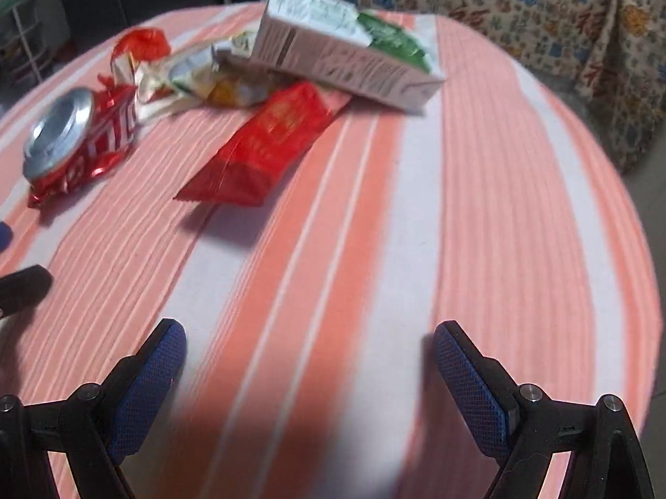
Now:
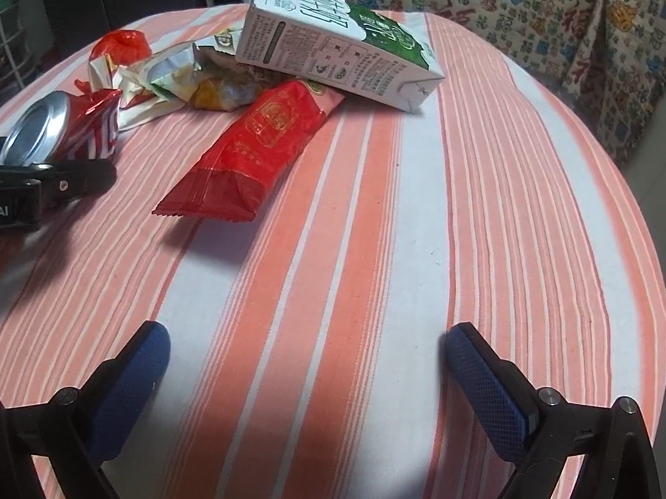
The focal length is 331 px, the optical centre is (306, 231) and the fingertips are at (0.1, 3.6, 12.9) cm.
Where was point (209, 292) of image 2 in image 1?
[220, 271]
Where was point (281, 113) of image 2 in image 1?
[290, 113]
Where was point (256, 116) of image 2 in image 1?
[268, 114]
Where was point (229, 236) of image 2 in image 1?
[240, 220]
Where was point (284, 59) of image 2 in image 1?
[295, 62]
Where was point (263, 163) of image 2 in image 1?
[273, 157]
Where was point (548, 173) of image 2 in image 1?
[543, 173]
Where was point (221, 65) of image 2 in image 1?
[237, 66]
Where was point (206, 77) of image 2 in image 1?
[223, 76]
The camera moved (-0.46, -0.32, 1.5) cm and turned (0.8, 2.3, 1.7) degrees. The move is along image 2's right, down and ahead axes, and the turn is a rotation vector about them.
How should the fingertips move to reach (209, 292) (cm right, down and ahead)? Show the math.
Same point in image 1: (220, 271)
Lens distortion: too large to triangulate
Depth by eye: about 12.1 cm
Right of the camera: about -3.7 cm
Down from the camera: about 2.3 cm
Offset = (right, down, depth) - fingertips = (-3.7, 2.3, 12.1) - (0.1, 3.6, 12.9) = (-3.8, -1.3, -0.8) cm
Between the fingers? maybe
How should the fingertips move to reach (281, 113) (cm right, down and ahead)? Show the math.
Same point in image 1: (290, 113)
Lens distortion: small
Corrected for the turn = (290, 113) rotated by (-0.8, -2.3, -1.7) degrees = (273, 119)
Shift in x = 273 - 281 = -8 px, too small to triangulate
Depth by eye: about 14.8 cm
Right of the camera: about -1.2 cm
Down from the camera: about -5.5 cm
Offset = (right, down, depth) - fingertips = (-1.2, -5.5, 14.8) - (0.1, 3.6, 12.9) = (-1.3, -9.1, 1.9) cm
Between the fingers? no
